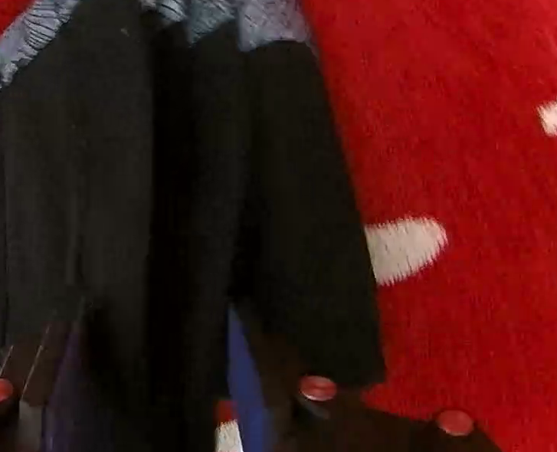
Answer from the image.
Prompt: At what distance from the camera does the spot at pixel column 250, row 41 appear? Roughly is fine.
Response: 14 centimeters

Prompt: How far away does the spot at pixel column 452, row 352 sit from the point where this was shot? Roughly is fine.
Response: 14 centimeters

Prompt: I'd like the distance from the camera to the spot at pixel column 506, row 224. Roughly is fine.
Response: 13 centimeters

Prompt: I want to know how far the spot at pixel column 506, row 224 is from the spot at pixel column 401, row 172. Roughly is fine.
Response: 4 centimeters

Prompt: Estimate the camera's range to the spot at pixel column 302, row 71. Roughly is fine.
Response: 14 centimeters

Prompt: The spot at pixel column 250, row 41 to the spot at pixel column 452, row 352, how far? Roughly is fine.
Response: 12 centimeters

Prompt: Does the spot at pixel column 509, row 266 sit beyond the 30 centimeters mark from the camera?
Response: No

